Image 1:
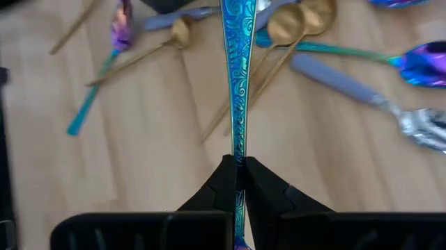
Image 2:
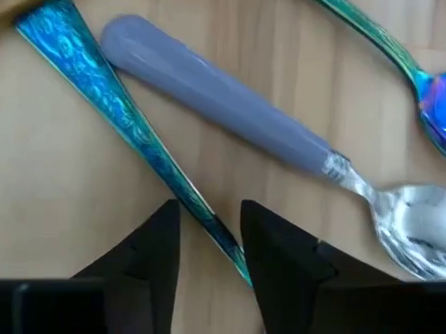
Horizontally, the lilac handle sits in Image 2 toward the left.
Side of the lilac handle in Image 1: right.
